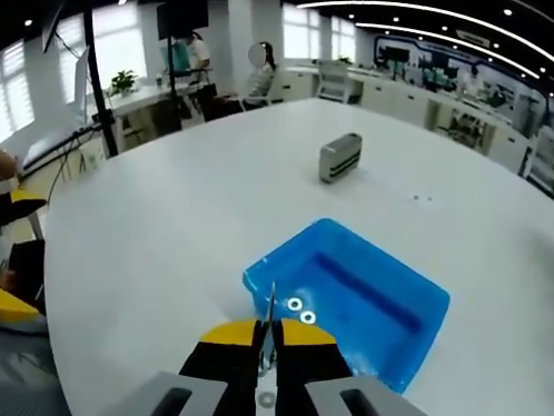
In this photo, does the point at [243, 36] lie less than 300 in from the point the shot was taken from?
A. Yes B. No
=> A.
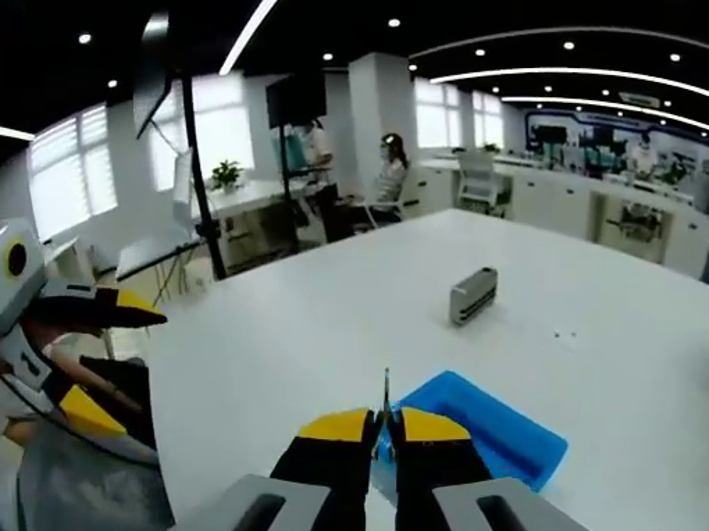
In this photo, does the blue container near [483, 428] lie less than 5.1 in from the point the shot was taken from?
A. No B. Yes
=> A.
